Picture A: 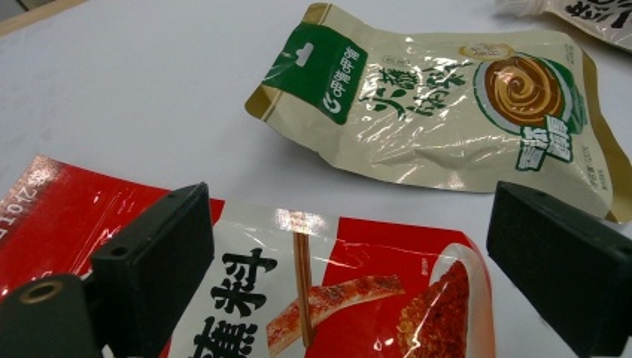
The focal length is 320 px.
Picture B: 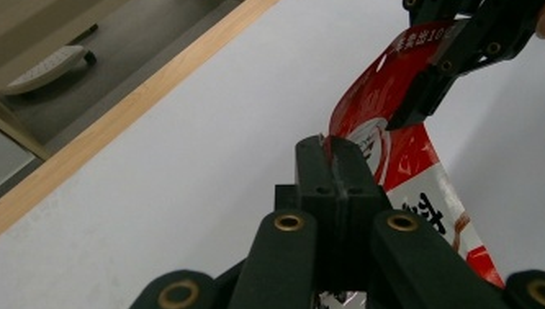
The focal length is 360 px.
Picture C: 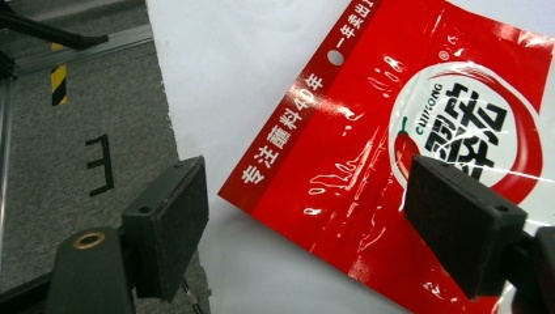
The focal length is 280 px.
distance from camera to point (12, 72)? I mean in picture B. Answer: 119.6 cm
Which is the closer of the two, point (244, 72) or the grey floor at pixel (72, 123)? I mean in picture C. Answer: point (244, 72)
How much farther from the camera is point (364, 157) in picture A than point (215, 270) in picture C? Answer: 5.1 cm
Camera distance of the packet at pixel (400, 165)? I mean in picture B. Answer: 19.3 cm
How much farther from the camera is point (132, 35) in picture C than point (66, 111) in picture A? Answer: 88.4 cm
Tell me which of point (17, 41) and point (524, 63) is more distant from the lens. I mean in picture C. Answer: point (17, 41)
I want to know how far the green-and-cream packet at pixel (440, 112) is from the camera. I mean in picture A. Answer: 16.5 cm
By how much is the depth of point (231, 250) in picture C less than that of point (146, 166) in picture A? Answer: 7.2 cm
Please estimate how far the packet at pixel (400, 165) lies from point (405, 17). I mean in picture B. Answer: 30.5 cm
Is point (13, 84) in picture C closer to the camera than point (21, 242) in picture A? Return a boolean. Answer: false
